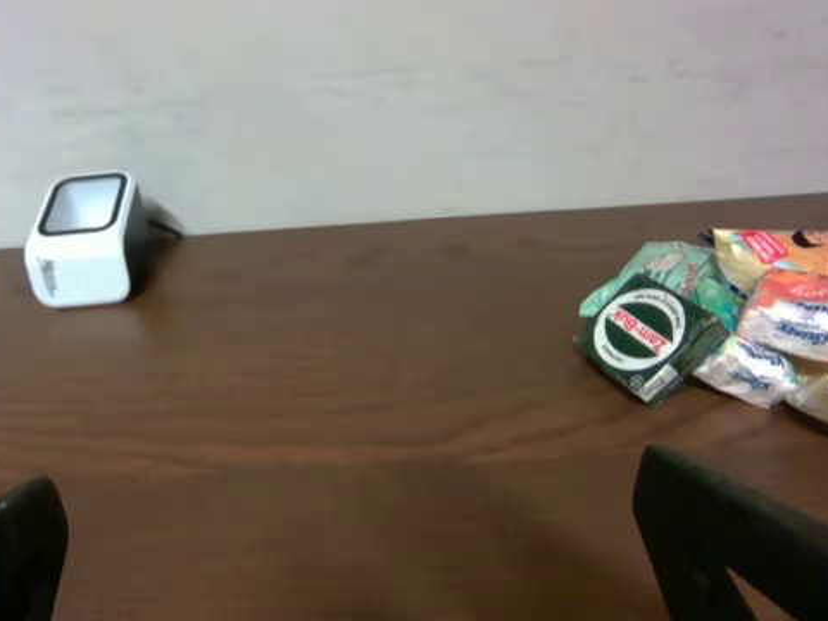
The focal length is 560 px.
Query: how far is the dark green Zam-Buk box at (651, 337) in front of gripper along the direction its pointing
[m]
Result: About 0.228 m.
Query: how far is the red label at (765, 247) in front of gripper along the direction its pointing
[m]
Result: About 0.282 m.
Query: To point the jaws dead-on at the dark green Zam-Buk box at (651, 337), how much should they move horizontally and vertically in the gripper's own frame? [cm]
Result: 19.0 cm to the right, 8.4 cm down.
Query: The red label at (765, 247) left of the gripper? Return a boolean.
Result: False
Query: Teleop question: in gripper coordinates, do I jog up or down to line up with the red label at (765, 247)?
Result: Down.
